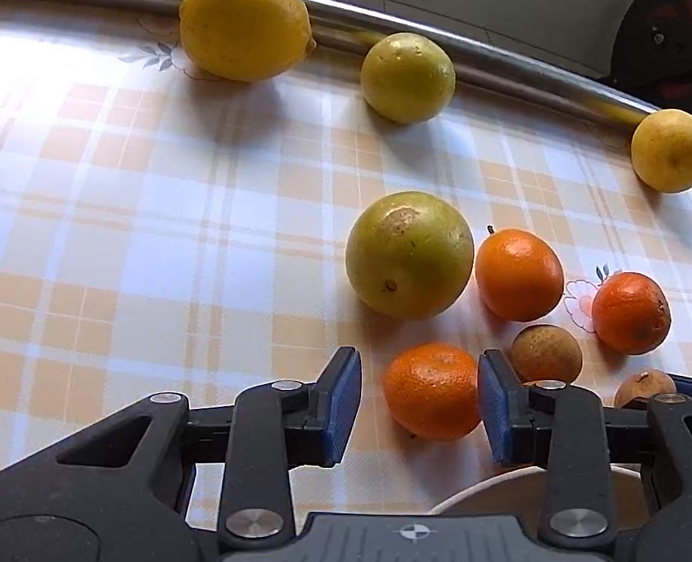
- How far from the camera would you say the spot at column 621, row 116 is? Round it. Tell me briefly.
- The spot at column 621, row 116 appears at a camera distance of 0.33 m.
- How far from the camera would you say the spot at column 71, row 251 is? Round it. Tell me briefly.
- The spot at column 71, row 251 appears at a camera distance of 0.19 m.
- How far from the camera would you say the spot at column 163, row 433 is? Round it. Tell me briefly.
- The spot at column 163, row 433 appears at a camera distance of 0.09 m.
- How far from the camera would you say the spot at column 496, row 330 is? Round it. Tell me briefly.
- The spot at column 496, row 330 appears at a camera distance of 0.23 m.
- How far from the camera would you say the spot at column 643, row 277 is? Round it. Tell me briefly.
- The spot at column 643, row 277 appears at a camera distance of 0.23 m.
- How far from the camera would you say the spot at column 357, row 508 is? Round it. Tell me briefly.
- The spot at column 357, row 508 appears at a camera distance of 0.17 m.
